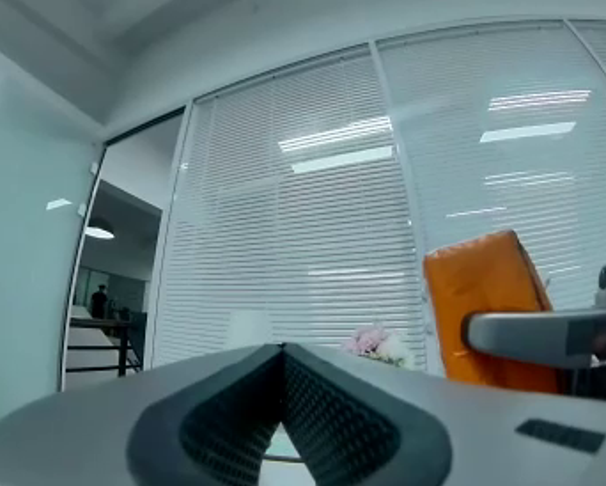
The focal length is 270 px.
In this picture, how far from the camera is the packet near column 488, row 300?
around 15.3 cm
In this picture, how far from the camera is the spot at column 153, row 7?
around 153.1 cm
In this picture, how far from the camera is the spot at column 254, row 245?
around 107.5 cm
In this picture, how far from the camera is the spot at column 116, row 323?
around 208.2 cm
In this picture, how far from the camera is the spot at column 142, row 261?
around 372.0 cm
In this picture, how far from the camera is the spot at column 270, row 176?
around 115.0 cm
